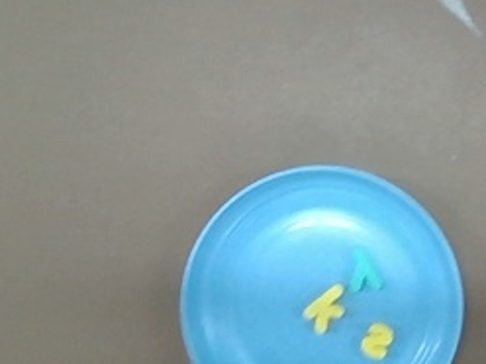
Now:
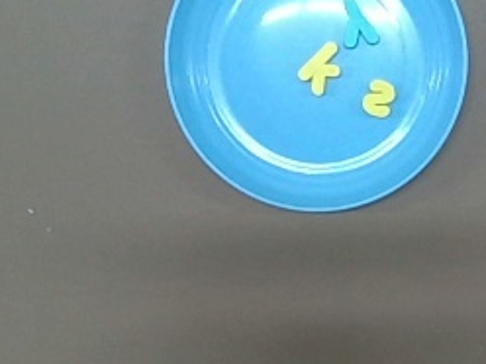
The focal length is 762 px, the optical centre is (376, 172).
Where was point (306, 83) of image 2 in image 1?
[311, 320]
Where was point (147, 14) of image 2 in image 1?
[171, 243]
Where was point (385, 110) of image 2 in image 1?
[382, 352]
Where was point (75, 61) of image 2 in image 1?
[99, 279]
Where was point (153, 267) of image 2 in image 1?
out of view
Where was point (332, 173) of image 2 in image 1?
out of view
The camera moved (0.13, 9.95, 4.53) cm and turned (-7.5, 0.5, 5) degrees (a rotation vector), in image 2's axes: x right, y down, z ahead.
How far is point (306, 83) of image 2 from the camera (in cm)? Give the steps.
Match in image 1: (311, 320)
Lens distortion: small
With the camera's turn undone = (311, 320) rotated by (7.5, -0.5, -5) degrees = (314, 224)
Parallax in y = 224 − 83 = 141 px
Pixels from centre = 224 − 172 = 52 px
Depth = (focal length × move down − pixels from centre × move ahead) ÷ parallax = (762 × 9.95 − 52 × 4.53) ÷ 141 = (7581.9 − 235.56) ÷ 141 = 7346.34 ÷ 141 = 52.1 cm
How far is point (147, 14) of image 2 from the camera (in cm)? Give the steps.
Match in image 1: (171, 243)
Lens distortion: small
With the camera's turn undone = (171, 243) rotated by (7.5, -0.5, -5) degrees = (168, 161)
Parallax in y = 161 − 14 = 147 px
Pixels from centre = 161 − 172 = -11 px
Depth = (focal length × move down − pixels from centre × move ahead) ÷ parallax = (762 × 9.95 − (-11) × 4.53) ÷ 147 = (7581.9 − (-49.83)) ÷ 147 = 7631.73 ÷ 147 = 51.9 cm
